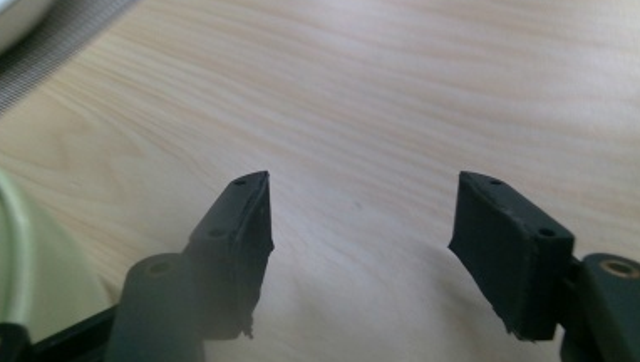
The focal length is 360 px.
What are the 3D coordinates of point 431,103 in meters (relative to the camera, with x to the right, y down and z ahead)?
(0.051, -0.035, 0.163)

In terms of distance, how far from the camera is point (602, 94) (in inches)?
5.97

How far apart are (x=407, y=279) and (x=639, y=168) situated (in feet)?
0.32

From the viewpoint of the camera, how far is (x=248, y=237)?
0.08m

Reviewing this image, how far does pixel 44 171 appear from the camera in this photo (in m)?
0.18

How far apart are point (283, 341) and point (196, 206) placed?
0.07m

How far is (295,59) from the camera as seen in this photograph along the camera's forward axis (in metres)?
0.19

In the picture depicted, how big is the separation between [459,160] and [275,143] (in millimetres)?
79

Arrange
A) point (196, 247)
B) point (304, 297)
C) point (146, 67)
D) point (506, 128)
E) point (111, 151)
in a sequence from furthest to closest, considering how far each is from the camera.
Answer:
point (146, 67), point (111, 151), point (506, 128), point (304, 297), point (196, 247)

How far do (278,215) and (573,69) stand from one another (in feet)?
0.48

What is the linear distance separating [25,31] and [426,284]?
0.27 m

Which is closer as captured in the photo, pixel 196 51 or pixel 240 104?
pixel 240 104

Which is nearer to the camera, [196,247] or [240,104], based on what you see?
[196,247]

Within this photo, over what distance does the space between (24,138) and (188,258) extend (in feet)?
0.59

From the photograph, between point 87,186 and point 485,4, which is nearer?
point 87,186

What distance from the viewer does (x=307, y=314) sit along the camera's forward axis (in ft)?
0.41

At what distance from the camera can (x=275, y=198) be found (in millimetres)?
150

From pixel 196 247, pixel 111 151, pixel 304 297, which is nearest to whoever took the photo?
pixel 196 247

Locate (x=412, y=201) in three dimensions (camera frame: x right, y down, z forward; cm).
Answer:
(3.6, 0.8, 14.0)

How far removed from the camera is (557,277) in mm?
68

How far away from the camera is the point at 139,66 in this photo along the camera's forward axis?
20.7 centimetres

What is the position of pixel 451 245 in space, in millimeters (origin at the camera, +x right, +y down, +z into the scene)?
(45, 22, 124)

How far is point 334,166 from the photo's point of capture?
0.15 m
